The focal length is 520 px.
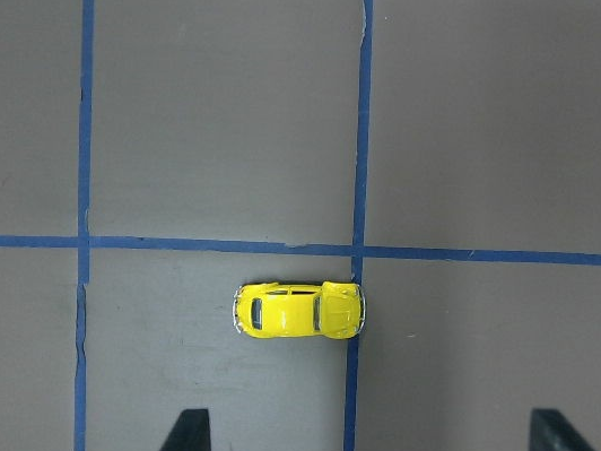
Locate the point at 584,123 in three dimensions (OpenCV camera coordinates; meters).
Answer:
(0.249, -0.089, 0.447)

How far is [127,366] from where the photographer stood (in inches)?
18.60

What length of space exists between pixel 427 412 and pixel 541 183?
0.23m

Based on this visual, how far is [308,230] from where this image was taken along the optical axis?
1.516 ft

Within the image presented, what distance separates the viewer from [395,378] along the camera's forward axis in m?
0.46

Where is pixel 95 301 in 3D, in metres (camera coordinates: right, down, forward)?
(-0.181, 0.067, 0.472)

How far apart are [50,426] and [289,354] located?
0.22m

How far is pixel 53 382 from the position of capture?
0.48 m

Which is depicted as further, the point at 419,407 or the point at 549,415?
the point at 419,407

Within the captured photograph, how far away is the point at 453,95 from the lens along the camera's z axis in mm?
452

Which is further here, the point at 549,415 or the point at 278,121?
the point at 278,121

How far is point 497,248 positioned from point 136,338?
13.02 inches

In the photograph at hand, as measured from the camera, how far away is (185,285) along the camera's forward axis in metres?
0.47

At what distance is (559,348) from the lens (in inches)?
17.90

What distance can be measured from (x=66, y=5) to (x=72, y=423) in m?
0.37

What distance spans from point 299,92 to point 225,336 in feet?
0.74

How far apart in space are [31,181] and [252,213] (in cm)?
19.6

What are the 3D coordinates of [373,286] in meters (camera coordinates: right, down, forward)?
(0.065, 0.054, 0.461)

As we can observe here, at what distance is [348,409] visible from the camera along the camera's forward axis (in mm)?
465

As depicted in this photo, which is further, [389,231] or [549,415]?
[389,231]

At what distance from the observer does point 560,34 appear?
0.45m
